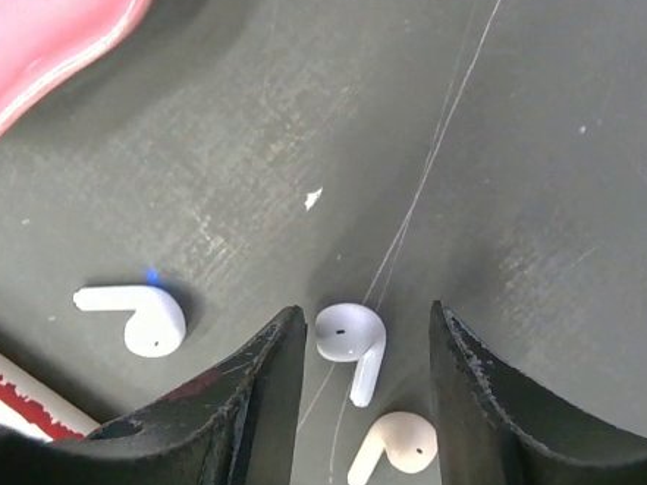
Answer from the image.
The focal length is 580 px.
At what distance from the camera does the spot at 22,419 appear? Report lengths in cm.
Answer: The spot at 22,419 sits 16.3 cm from the camera.
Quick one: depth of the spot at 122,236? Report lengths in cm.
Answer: In this image, the depth of the spot at 122,236 is roughly 16.0 cm.
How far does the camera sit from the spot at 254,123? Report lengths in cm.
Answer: From the look of it, the spot at 254,123 is 14.6 cm from the camera.
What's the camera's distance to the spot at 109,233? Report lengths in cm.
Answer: From the look of it, the spot at 109,233 is 16.0 cm from the camera.
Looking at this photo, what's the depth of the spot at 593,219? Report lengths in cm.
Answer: Looking through the camera, the spot at 593,219 is about 14.1 cm away.
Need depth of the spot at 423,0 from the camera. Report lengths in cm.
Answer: The camera sees the spot at 423,0 at a depth of 13.2 cm.
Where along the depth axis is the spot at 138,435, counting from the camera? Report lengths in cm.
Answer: The scene depth at the spot at 138,435 is 7.3 cm.
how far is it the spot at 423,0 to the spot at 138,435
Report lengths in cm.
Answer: The estimated distance from the spot at 138,435 to the spot at 423,0 is 11.0 cm.
